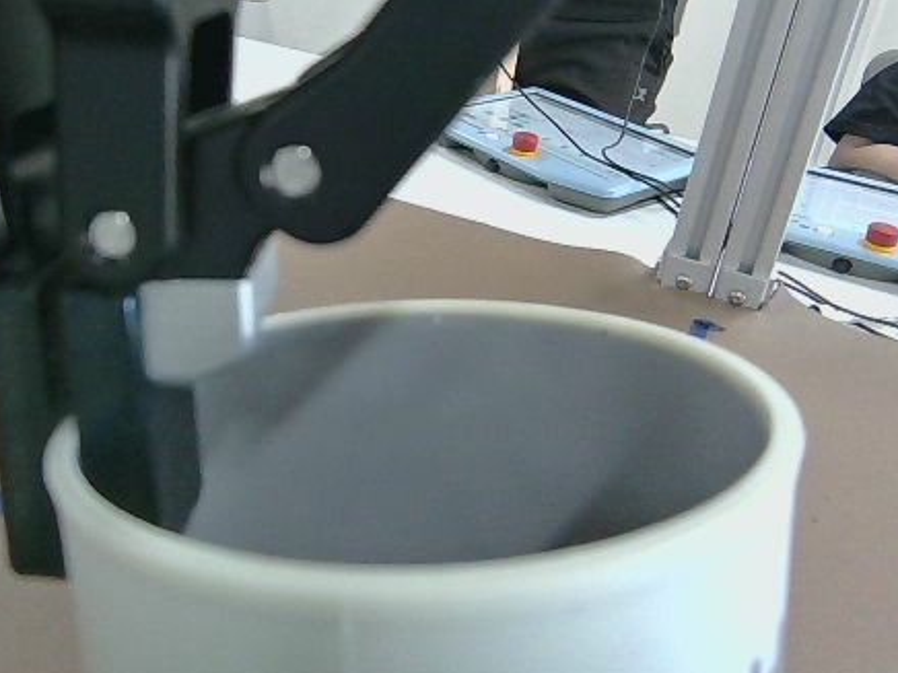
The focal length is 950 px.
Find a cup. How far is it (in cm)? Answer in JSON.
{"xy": [489, 527], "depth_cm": 15.0}
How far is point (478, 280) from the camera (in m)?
0.61
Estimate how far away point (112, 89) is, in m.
0.09
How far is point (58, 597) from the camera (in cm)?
34.7
